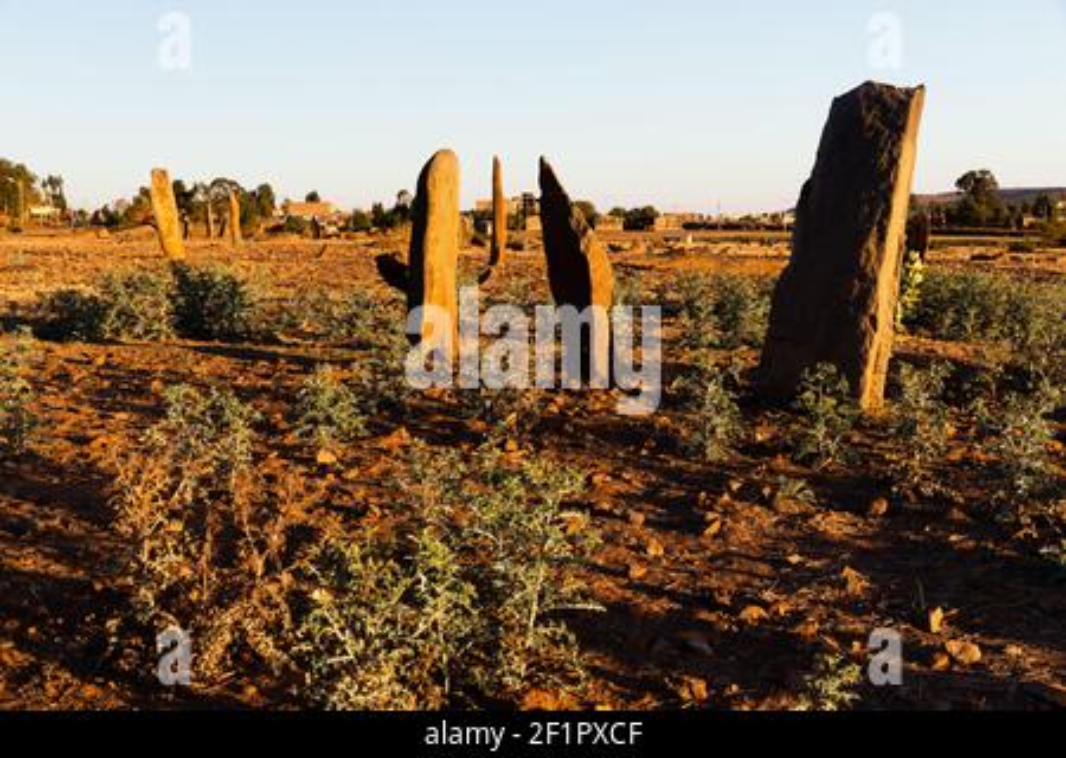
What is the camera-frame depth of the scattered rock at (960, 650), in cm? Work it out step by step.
Opposite edges: (944, 650), (981, 650)
Actual size across the view: about 16.5 cm
Size in pixels = 981 - 944 = 37 px
Focal length: about 990 px
Depth = focal length * actual size / size in pixels = 990 * 16.5 / 37 = 441.5 cm
